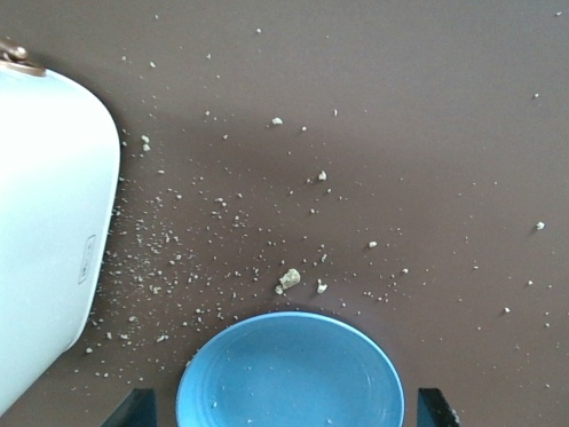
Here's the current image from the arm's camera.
> I'd like to know which is nearer the camera: pixel [522, 236] or pixel [22, 76].
Pixel [22, 76].
> Judging by depth only, is pixel [26, 354] nearer to the viewer than pixel [120, 40]? Yes or no?
Yes.
> What's the camera's distance to pixel [532, 31]? A rough figure will do.
313 millimeters.
> In this image, is pixel [531, 425] over 600 millimeters away from the camera? Yes or no?
No.
> Please tell me the depth of pixel [281, 271] as seen from the camera. A rough figure will do.
369 millimeters.
